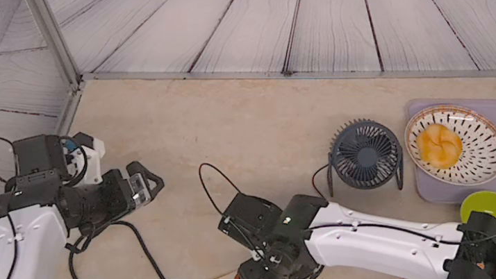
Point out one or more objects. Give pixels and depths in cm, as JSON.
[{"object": "dark grey desk fan", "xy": [378, 139], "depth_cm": 97.0}, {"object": "knotted bread roll", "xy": [440, 146], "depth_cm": 104.9}]
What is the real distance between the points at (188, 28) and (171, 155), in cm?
28.8
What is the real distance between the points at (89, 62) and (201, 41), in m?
0.284
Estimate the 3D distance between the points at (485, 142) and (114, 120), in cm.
79.7
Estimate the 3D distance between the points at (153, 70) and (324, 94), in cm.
42.0
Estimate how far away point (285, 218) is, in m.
0.650
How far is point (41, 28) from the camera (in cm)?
113.1
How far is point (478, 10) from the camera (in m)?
1.138
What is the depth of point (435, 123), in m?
1.113
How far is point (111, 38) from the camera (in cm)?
119.4
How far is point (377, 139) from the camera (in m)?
0.970
